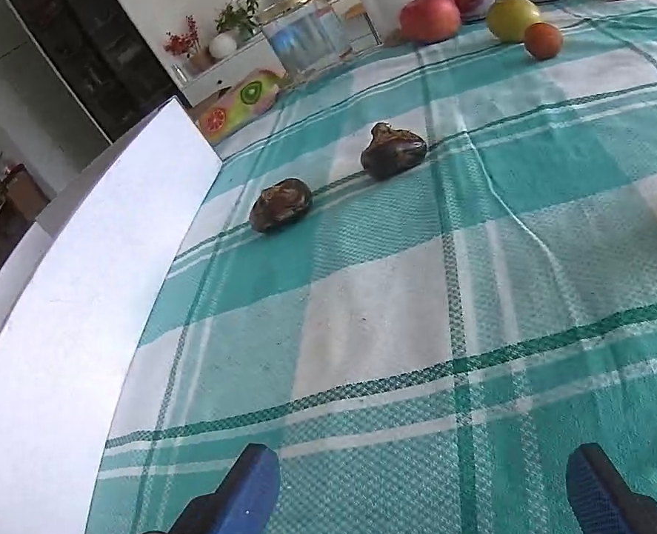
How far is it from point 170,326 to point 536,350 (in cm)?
24.8

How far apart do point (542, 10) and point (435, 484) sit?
1.679ft

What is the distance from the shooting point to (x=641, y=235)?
0.520ft

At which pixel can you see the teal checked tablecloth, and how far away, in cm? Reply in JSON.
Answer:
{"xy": [562, 280], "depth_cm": 16.6}

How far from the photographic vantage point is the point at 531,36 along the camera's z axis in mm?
316

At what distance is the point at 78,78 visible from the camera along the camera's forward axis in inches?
116.78

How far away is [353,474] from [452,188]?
16.4 centimetres

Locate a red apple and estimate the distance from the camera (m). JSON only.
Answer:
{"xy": [429, 17], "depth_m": 0.446}

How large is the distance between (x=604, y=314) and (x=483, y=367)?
0.05 m

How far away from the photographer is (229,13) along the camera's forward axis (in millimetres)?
2693

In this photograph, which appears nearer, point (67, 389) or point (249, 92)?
point (67, 389)

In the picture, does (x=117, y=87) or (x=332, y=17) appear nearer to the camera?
(x=332, y=17)

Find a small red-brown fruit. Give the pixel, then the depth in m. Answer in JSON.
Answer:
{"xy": [541, 41], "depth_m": 0.311}

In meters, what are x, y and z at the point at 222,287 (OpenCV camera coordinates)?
(-0.073, 0.013, 0.307)

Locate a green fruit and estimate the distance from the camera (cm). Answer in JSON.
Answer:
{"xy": [512, 18], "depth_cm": 35.2}

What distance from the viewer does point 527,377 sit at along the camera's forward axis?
0.477 feet

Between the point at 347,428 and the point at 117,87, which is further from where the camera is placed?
the point at 117,87

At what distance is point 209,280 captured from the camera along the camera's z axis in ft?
1.07

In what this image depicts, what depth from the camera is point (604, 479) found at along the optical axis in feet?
0.27

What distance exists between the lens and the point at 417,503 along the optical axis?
0.440 ft

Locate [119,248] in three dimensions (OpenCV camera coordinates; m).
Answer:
(-0.168, -0.019, 0.338)
